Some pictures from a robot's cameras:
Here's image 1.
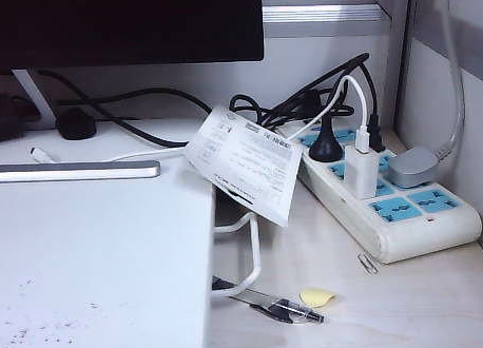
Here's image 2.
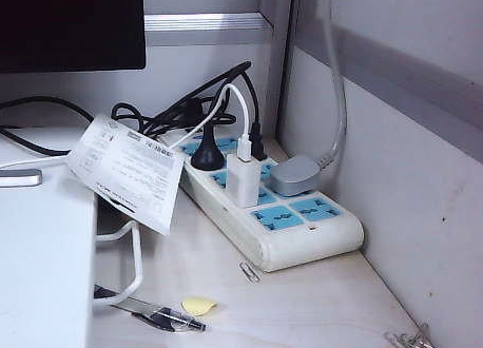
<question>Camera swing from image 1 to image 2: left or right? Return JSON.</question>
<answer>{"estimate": "right"}</answer>
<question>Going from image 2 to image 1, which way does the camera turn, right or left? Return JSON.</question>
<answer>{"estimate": "left"}</answer>
